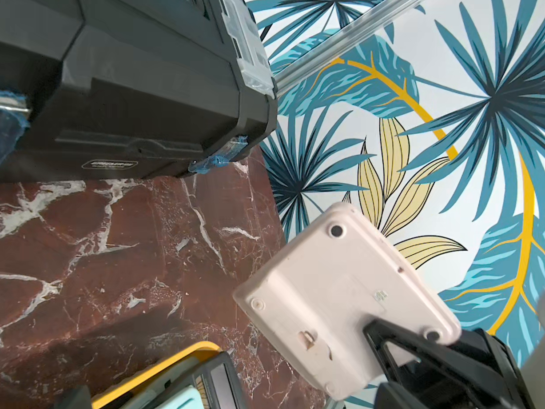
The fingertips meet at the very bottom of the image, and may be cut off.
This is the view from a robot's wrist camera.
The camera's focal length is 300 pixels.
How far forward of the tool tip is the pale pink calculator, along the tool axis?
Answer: 4.4 in
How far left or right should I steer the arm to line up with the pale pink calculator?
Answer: 3.1 in right
